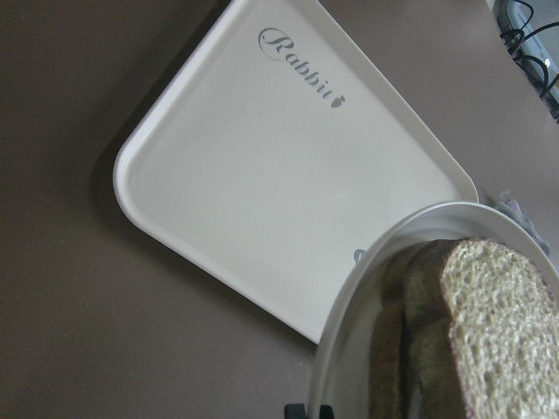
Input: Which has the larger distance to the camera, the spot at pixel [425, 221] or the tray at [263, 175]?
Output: The tray at [263, 175]
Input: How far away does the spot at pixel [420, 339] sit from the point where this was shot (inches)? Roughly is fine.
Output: Approx. 6 in
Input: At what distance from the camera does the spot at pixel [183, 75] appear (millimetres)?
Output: Approx. 258 mm
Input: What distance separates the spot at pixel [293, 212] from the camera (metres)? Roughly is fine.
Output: Approx. 0.30 m
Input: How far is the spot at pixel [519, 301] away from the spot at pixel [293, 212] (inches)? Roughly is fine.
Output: Approx. 6 in
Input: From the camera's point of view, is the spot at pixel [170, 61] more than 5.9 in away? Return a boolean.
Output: True
